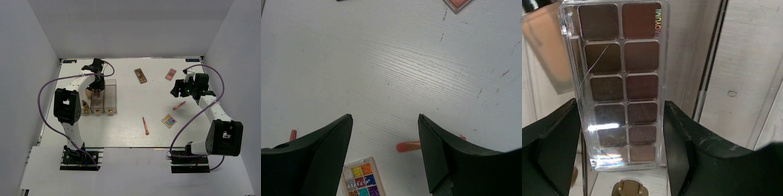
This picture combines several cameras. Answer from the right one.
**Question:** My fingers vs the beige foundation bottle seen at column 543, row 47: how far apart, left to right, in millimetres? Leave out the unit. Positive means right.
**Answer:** -62

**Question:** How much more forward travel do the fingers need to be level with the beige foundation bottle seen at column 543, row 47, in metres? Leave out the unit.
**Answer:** 0.050

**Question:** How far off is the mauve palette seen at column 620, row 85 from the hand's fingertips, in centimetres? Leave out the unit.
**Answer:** 2.2

